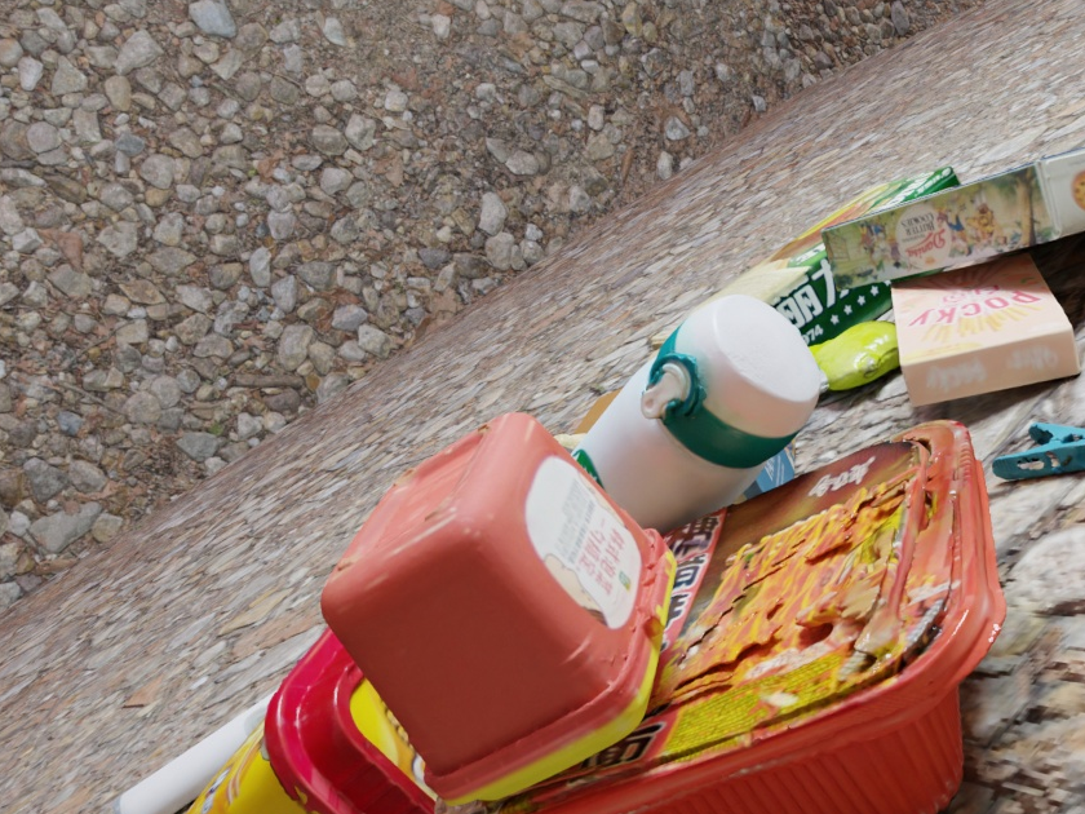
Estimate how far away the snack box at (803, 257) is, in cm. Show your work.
Opposite edges: (764, 302), (954, 169)
Actual size ≈ 17.3 cm
Apparent size = √((954 - 764)² + (302 - 169)²) = 232 px
Focal length ≈ 1190 px
Distance = focal length · actual size / apparent size = 1190 · 17.3 / 232 = 88.7 cm
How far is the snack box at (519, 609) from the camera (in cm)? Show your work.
Opposite edges: (418, 465), (603, 750)
Actual size ≈ 9.9 cm
Apparent size = √((603 - 418)² + (750 - 465)²) = 340 px
Distance = focal length · actual size / apparent size = 1190 · 9.9 / 340 = 34.6 cm
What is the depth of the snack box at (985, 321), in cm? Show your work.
Opposite edges: (899, 360), (1072, 325)
Actual size ≈ 9.6 cm
Apparent size = √((1072 - 899)² + (360 - 325)²) = 177 px
Distance = focal length · actual size / apparent size = 1190 · 9.6 / 177 = 64.5 cm
